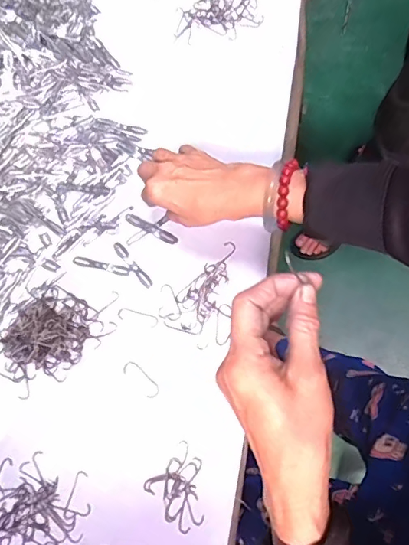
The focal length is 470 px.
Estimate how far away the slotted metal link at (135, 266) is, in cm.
51.5
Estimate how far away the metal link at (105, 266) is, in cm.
51.5
